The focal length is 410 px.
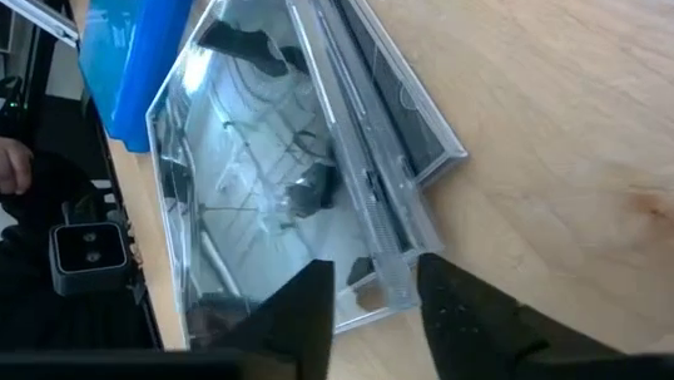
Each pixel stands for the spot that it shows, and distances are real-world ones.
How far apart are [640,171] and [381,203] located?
0.209 ft

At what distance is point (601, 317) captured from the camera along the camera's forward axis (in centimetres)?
9.3

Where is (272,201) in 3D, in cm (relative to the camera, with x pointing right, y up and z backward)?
(-2.6, -0.5, -16.5)

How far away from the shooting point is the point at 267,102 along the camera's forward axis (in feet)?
0.544

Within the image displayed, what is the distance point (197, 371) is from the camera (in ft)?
0.113

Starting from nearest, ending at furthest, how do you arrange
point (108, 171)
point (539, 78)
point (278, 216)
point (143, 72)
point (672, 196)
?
1. point (672, 196)
2. point (539, 78)
3. point (278, 216)
4. point (143, 72)
5. point (108, 171)

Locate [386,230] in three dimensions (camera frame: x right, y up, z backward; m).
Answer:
(0.014, -0.012, -0.119)

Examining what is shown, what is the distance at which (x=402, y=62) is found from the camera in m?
0.135

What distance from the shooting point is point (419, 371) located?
127 mm

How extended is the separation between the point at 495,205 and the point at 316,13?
3.63 inches

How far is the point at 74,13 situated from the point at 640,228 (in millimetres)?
597

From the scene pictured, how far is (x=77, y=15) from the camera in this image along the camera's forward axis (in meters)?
0.481

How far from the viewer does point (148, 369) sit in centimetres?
3.4

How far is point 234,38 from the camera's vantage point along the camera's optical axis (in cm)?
18.1

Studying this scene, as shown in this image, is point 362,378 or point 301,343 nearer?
point 301,343

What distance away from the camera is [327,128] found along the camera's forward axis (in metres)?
0.141

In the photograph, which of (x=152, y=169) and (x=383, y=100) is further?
(x=152, y=169)

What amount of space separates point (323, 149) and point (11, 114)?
2.229 ft

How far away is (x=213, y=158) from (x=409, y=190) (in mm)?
111

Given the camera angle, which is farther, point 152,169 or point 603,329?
point 152,169

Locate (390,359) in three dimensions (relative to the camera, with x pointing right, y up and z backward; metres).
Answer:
(0.018, -0.057, -0.135)

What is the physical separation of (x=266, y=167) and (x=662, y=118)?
0.420 ft

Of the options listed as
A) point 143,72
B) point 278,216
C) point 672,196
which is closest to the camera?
point 672,196
